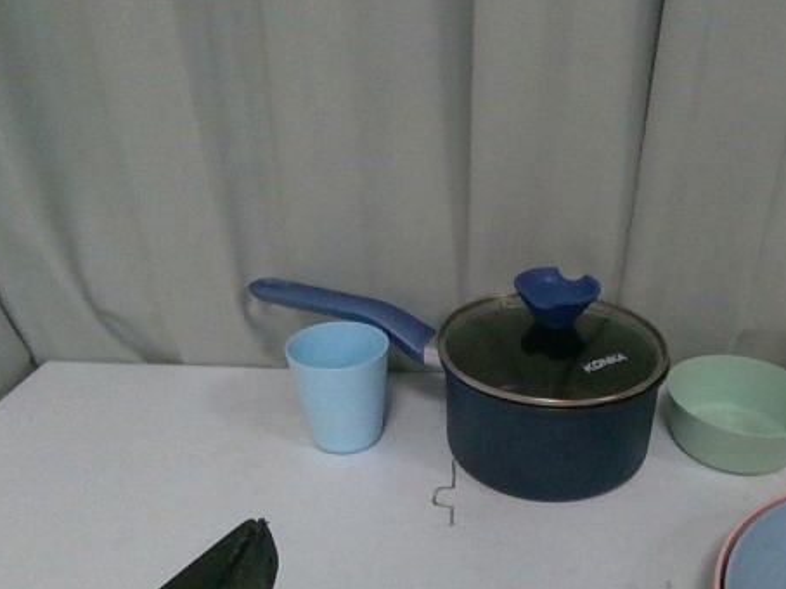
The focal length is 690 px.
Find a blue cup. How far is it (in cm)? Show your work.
Position in the image: (359, 383)
Edges: (337, 323), (337, 453)
Size in the image = 453 - 323 = 130 px
Real size: about 10.4 cm
Distance = focal length * real size / size in the image = 690 * 10.4 / 130 = 55.2 cm
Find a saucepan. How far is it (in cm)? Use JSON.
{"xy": [558, 413], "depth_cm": 45.1}
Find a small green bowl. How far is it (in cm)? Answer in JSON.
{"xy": [743, 414], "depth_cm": 59.3}
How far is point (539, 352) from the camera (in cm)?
49.7
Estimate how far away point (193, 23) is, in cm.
46.9
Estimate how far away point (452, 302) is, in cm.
59.3
